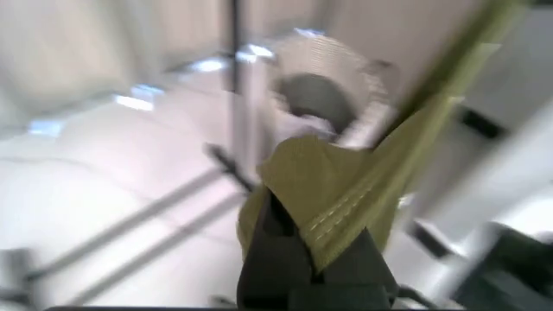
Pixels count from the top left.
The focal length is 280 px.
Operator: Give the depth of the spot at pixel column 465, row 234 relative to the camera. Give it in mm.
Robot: about 847 mm
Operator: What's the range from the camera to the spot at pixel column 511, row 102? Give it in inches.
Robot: about 48.6 in
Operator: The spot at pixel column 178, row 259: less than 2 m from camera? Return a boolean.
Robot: true
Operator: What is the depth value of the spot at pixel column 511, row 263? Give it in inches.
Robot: about 18.3 in
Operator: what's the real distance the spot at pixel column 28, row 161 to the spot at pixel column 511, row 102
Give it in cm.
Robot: about 204.2 cm
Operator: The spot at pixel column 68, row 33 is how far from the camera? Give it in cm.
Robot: about 104.6 cm
